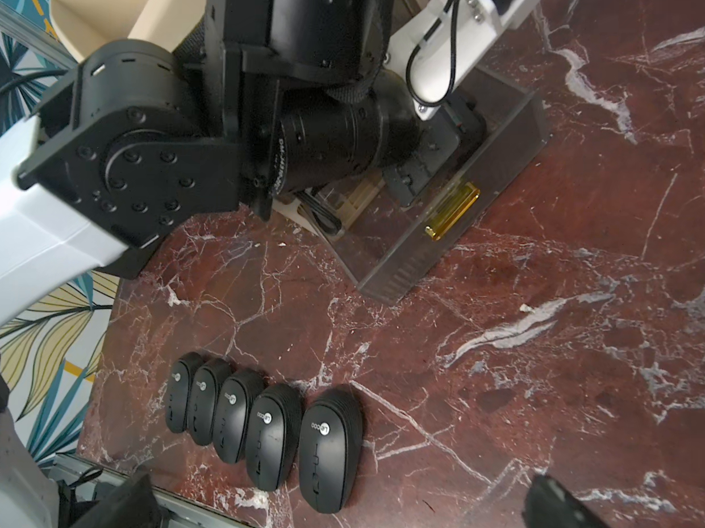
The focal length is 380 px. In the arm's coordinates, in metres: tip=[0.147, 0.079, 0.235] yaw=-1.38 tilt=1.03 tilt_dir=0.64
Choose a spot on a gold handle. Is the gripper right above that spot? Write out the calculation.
Gold handle: at (464, 195)
Where the gripper would land: (533, 475)
Error right in the image ≈ -0.004 m
Error up in the image ≈ 0.184 m
Image right, in the arm's axes = (cos(yaw), sin(yaw)) = (cos(-1.38), sin(-1.38)) = (0.190, -0.982)
Image up, in the arm's axes = (-sin(yaw), cos(yaw)) = (0.982, 0.190)
Move = error right × image right + error up × image up = -0.004 × (0.190, -0.982) + 0.184 × (0.982, 0.190) = (0.180, 0.039) m
New position = tip + move = (0.147, 0.079) + (0.180, 0.039) = (0.327, 0.118) m
Distance to move = √(0.180² + 0.039²) = 0.184 m
Lined up (within 0.02 m)? 0.184 ≥ 0.02, so no
